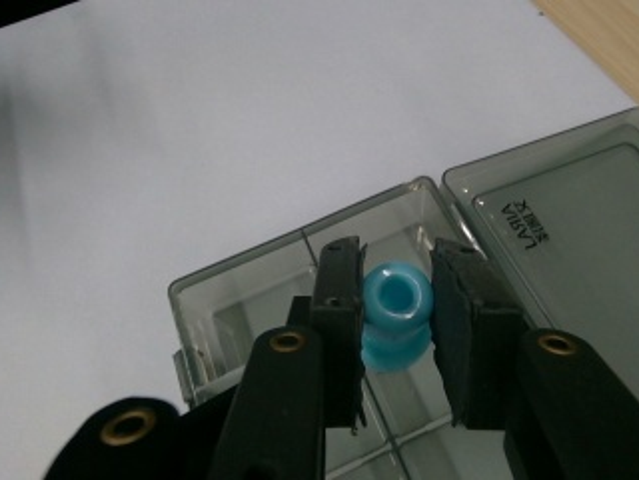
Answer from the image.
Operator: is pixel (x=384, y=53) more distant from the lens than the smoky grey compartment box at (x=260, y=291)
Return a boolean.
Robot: True
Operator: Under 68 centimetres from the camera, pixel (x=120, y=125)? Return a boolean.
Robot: True
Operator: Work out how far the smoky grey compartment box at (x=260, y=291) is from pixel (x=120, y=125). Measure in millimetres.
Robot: 163
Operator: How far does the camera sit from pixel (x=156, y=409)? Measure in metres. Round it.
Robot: 0.06
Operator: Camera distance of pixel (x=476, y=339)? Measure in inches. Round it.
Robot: 3
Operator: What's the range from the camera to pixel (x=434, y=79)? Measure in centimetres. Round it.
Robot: 28
